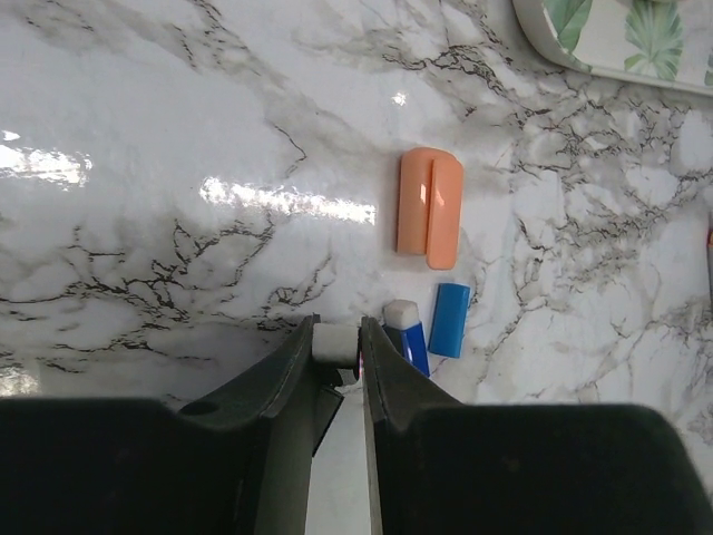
From the viewpoint, point x=549, y=315 is farther than point x=216, y=258 by approximately 10 centimetres.
Looking at point x=495, y=225 and point x=251, y=249, the camera sits closer to point x=251, y=249.
Point x=144, y=268 appears at a camera distance of 12 centimetres.
